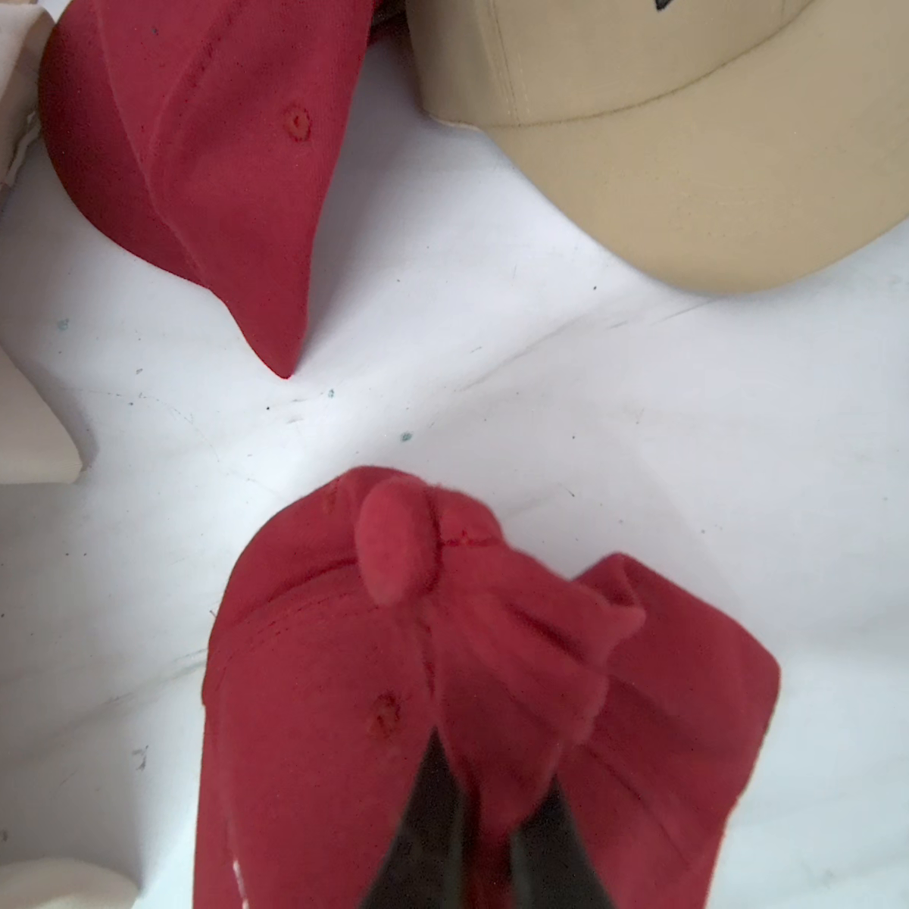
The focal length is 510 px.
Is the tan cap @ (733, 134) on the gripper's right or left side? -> Right
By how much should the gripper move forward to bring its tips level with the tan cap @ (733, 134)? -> 13.5 cm
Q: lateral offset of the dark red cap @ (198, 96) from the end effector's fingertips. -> 7.6 cm left
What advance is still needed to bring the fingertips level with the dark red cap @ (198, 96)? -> 9.4 cm
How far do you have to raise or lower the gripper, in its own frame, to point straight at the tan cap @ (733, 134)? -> 9.6 cm up
